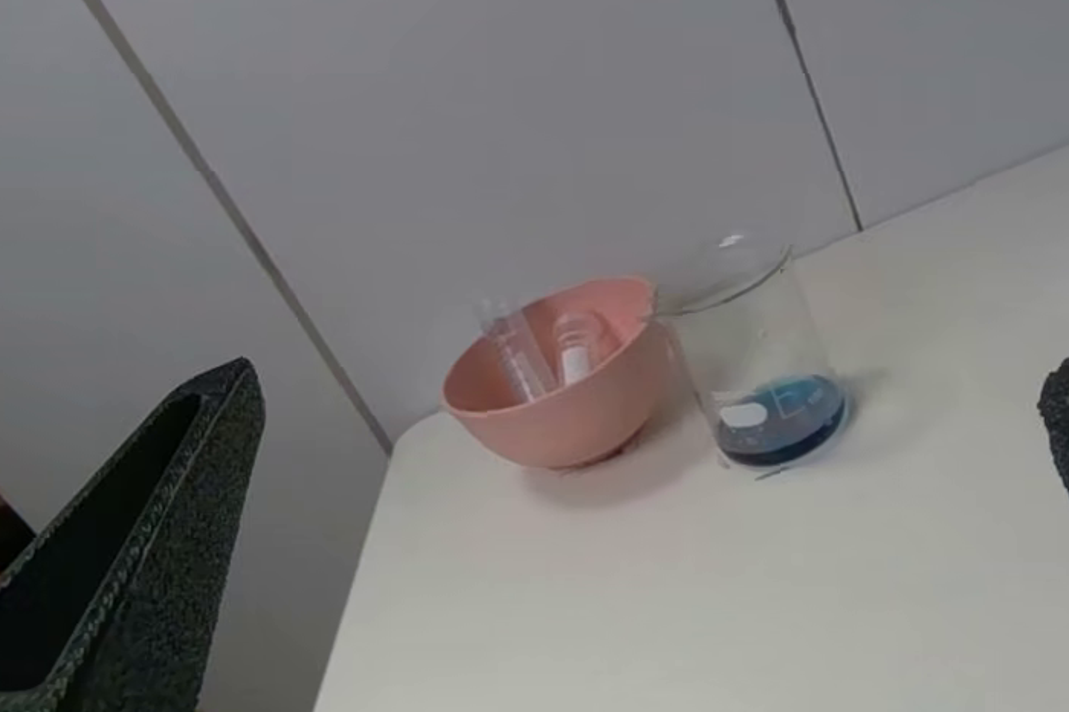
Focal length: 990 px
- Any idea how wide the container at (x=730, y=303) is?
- 3 in
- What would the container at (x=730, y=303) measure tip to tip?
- 5 in
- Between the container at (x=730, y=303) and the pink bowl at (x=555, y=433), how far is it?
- 6 in
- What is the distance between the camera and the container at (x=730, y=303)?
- 19 in
